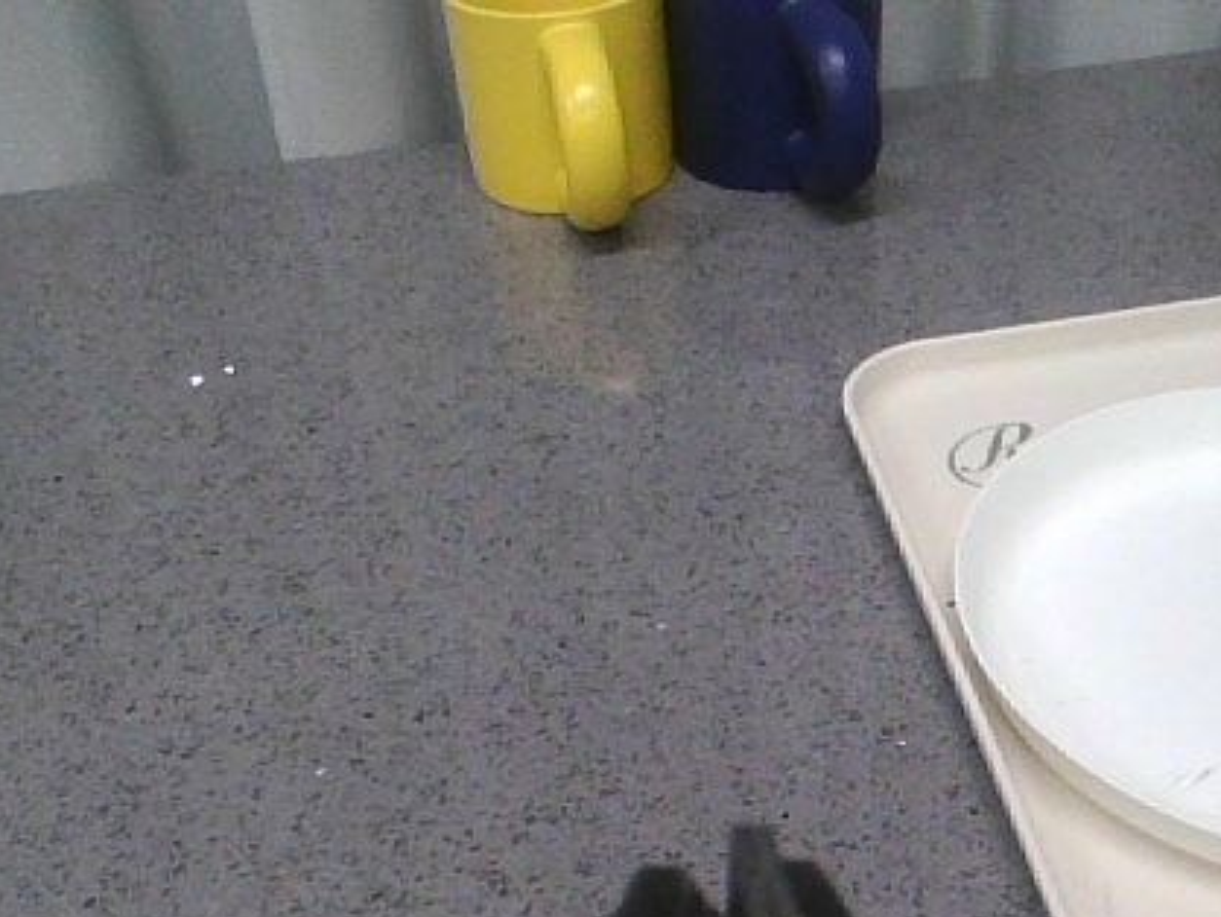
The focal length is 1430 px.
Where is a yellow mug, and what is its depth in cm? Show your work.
Pixel: (565, 103)
Endpoints: (465, 115), (670, 115)
Size in pixels = 670 - 465 = 205 px
Actual size ≈ 8.2 cm
Depth = focal length · actual size / size in pixels = 1430 · 8.2 / 205 = 57.2 cm
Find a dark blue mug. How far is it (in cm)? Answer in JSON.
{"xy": [772, 74], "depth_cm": 55.9}
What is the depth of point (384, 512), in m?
0.447
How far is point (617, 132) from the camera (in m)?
0.530
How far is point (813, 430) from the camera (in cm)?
46.8
